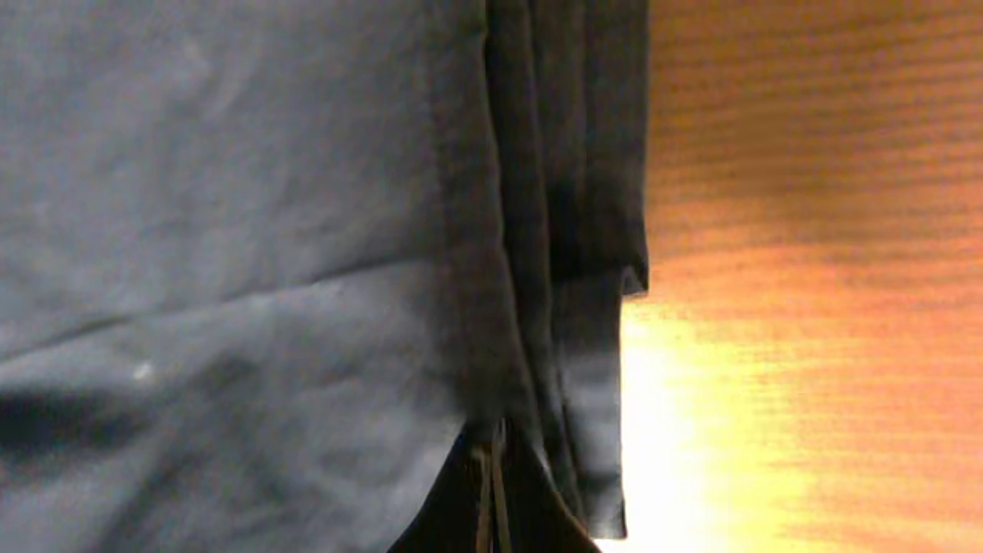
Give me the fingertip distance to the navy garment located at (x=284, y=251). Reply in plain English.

I estimate 61 millimetres.

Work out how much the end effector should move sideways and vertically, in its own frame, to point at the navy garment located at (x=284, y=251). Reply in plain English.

Shift 44 millimetres left and 30 millimetres up.

